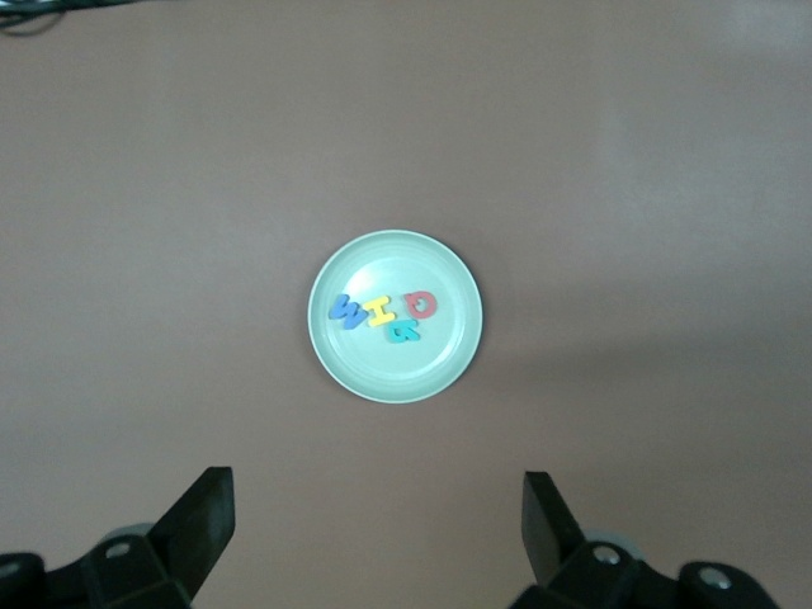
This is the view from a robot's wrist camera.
The mint plate at pixel x=396, y=316 within 330 millimetres of the fingers' ends?
=> No
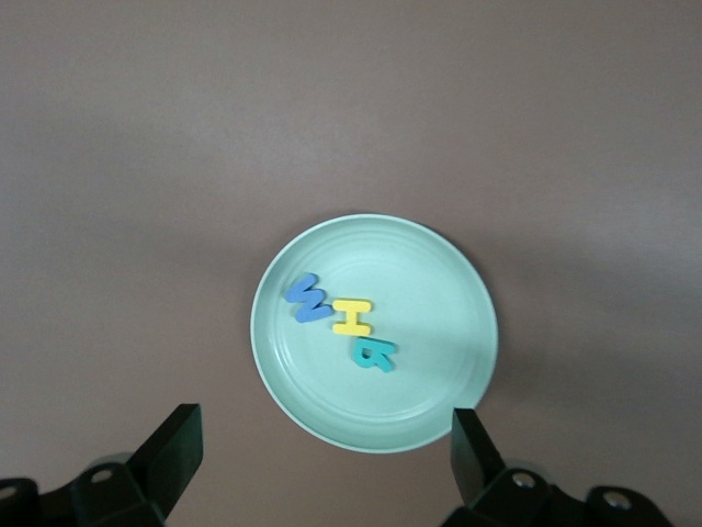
The mint green plate at pixel x=439, y=378 within 100 millimetres of the fingers' ends?
=> No
